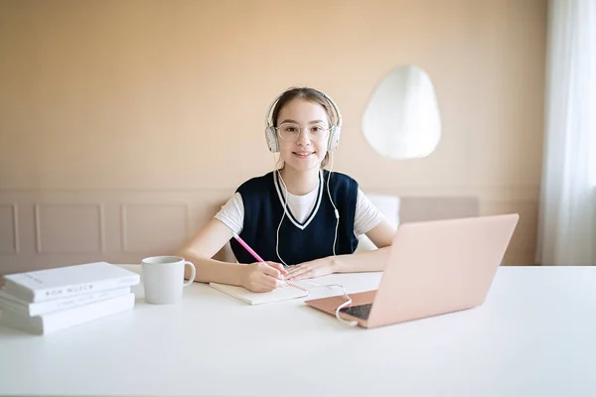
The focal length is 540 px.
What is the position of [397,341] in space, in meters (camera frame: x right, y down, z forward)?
(0.17, 0.24, 0.91)

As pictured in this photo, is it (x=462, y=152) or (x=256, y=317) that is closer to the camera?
(x=256, y=317)

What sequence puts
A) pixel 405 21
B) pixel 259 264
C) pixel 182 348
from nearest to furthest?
pixel 182 348 < pixel 259 264 < pixel 405 21

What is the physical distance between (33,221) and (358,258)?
10.7ft

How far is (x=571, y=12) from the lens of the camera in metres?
3.33

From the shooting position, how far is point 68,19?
12.7 ft

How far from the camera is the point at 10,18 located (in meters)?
3.86

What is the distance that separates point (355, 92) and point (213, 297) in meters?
2.91

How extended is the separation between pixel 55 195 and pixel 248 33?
1837 millimetres

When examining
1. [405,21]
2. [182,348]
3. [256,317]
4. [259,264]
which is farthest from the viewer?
[405,21]

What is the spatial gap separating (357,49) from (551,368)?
3.31m

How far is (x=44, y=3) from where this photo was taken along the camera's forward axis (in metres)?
3.85

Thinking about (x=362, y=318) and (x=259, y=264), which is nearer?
(x=362, y=318)

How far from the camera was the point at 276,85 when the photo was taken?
3881mm

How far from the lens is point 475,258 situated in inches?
42.1

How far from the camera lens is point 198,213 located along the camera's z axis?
3.96 metres

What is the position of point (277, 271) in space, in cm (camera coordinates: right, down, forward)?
(-5, 16, 121)

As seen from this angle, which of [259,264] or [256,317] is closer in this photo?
[256,317]

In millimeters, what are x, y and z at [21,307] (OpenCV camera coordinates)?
(-487, 192, 954)

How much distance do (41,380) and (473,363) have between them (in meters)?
0.63

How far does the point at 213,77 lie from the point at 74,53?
1013mm

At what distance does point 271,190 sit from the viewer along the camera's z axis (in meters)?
1.73

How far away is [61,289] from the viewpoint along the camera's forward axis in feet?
3.17
